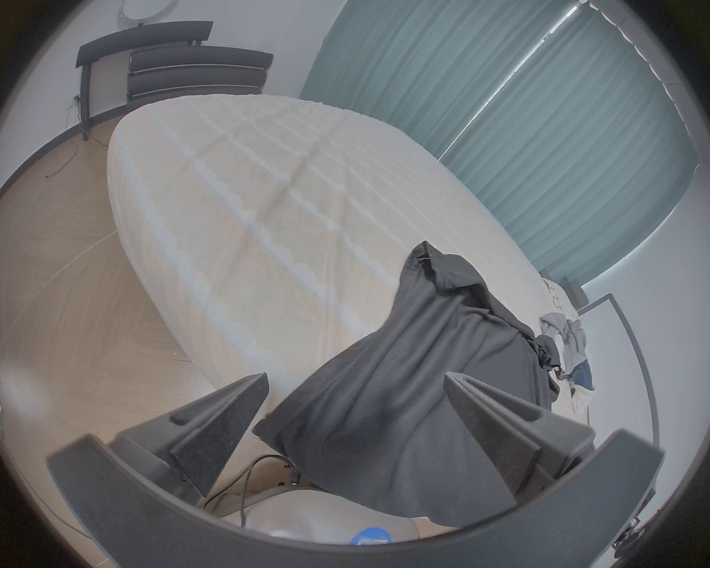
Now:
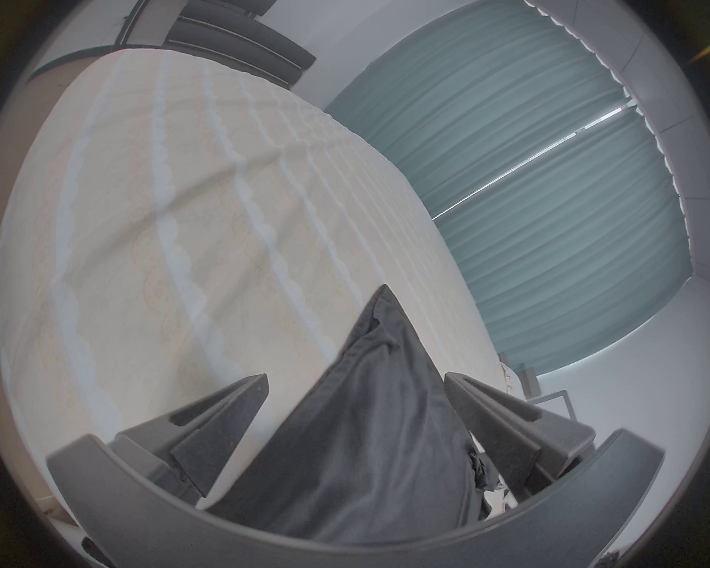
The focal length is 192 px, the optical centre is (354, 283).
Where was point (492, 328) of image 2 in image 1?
[526, 248]
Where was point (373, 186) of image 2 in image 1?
[380, 147]
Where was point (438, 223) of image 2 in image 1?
[445, 161]
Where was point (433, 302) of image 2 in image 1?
[456, 221]
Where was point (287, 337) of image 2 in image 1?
[375, 234]
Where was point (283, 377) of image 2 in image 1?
[381, 251]
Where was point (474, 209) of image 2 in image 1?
[474, 139]
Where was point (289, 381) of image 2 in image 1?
[384, 253]
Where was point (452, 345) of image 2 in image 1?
[482, 251]
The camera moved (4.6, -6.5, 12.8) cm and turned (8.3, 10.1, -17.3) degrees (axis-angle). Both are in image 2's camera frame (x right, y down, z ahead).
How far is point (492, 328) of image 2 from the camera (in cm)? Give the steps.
In image 1: (526, 248)
Lens distortion: too large to triangulate
Depth: about 137.5 cm
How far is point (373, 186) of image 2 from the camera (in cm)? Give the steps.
In image 1: (380, 147)
Lens distortion: too large to triangulate
Depth: about 46.4 cm
